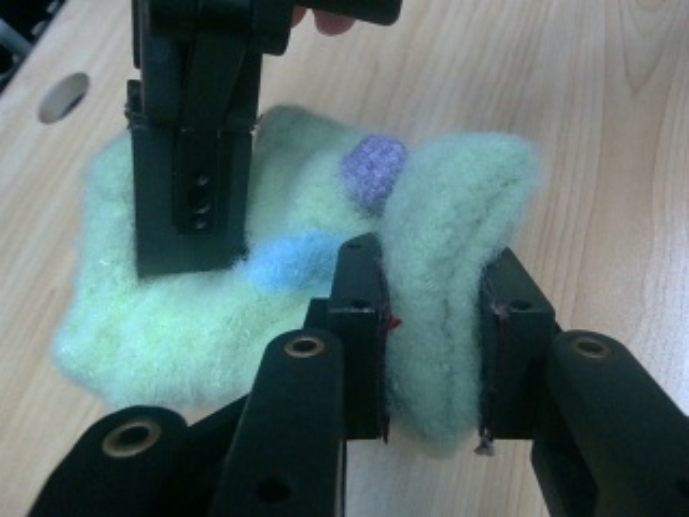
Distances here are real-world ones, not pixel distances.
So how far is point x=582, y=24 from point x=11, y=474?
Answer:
Somewhere around 0.348 metres.
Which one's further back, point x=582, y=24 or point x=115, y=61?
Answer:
Point x=115, y=61 is more distant.
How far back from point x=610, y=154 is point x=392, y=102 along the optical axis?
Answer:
Roughly 0.057 metres farther from the camera.
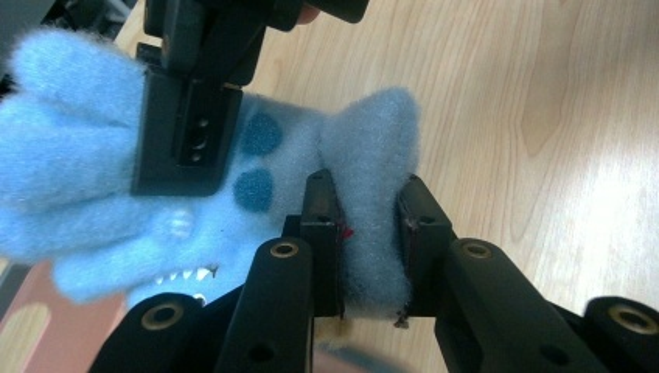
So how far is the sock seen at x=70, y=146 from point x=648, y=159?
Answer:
Somewhere around 0.280 metres.
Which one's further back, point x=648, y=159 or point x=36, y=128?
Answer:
Point x=648, y=159 is more distant.
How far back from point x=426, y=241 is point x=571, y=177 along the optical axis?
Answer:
Roughly 0.140 metres farther from the camera.
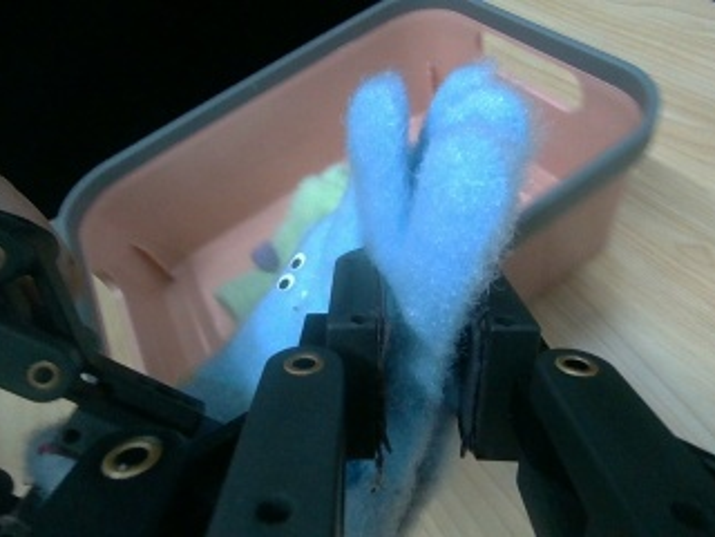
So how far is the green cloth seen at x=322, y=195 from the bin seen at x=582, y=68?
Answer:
Somewhere around 0.146 metres.
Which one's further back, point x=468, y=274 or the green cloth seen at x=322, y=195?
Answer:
The green cloth seen at x=322, y=195 is more distant.
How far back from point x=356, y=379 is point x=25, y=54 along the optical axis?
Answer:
Roughly 0.413 metres farther from the camera.
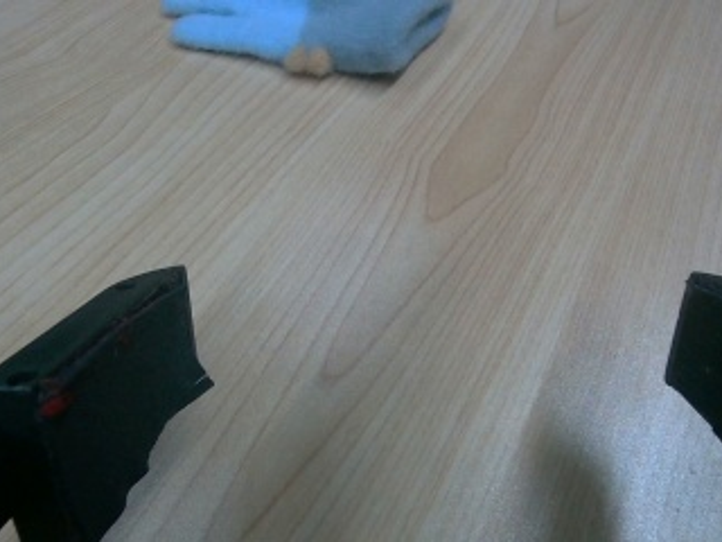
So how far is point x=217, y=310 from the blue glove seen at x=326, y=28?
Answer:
Somewhere around 0.121 metres.
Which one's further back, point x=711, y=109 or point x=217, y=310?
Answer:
Point x=711, y=109 is more distant.
